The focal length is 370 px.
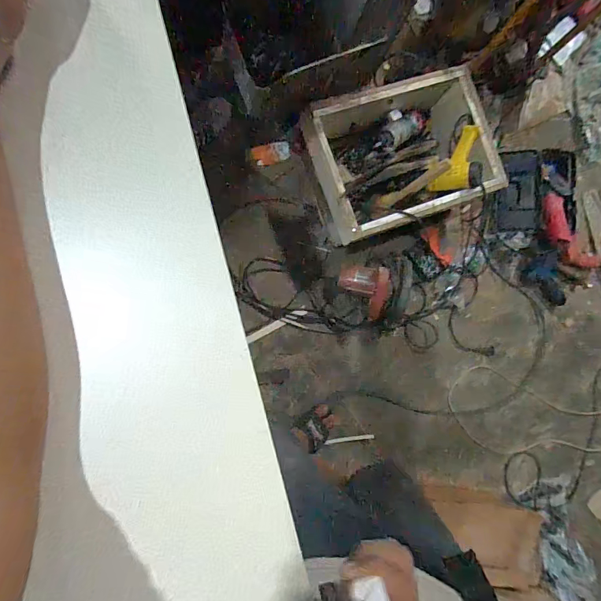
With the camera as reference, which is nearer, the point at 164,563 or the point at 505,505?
the point at 164,563

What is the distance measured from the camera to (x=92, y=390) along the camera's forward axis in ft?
0.792

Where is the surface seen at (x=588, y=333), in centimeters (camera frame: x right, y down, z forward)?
(113.1, 13.0, 146.4)

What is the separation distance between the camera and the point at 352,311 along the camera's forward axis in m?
1.260

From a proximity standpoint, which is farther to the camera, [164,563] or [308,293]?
[308,293]

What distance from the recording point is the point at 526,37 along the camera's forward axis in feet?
3.937

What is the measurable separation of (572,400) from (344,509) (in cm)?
100.2

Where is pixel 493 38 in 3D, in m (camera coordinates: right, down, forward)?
(0.629, -0.856, 1.217)

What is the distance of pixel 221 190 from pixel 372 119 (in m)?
0.509

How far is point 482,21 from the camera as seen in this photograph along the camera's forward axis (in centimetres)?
120.3

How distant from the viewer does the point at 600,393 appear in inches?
57.86

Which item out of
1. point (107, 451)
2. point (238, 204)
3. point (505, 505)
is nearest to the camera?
point (107, 451)

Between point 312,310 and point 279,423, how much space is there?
376 mm

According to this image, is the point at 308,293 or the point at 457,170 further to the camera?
the point at 308,293

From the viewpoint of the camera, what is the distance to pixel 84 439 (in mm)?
237

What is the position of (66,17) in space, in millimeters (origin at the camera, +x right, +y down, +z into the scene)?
(-158, -191, 251)

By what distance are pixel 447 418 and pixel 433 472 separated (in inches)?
7.51

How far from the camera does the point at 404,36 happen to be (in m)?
1.259

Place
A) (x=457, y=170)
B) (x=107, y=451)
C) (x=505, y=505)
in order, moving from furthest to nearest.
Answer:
(x=505, y=505)
(x=457, y=170)
(x=107, y=451)

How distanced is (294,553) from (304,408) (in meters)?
0.942

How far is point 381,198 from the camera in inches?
46.12

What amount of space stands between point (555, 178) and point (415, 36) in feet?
2.286

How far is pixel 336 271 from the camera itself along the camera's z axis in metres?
1.250
